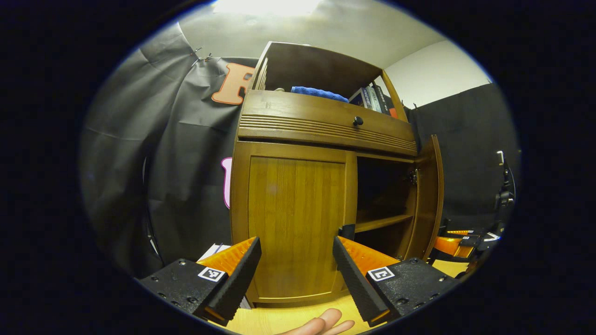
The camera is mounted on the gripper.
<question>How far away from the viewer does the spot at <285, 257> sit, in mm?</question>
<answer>About 272 millimetres.</answer>
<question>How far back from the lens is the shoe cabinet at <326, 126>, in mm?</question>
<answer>About 326 millimetres.</answer>
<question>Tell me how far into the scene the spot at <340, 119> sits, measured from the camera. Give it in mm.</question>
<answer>About 340 millimetres.</answer>
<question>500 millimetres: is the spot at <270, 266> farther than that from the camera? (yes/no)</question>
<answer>No.</answer>
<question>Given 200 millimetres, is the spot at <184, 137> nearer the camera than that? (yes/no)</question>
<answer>No.</answer>
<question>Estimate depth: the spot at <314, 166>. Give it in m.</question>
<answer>About 0.31 metres.</answer>
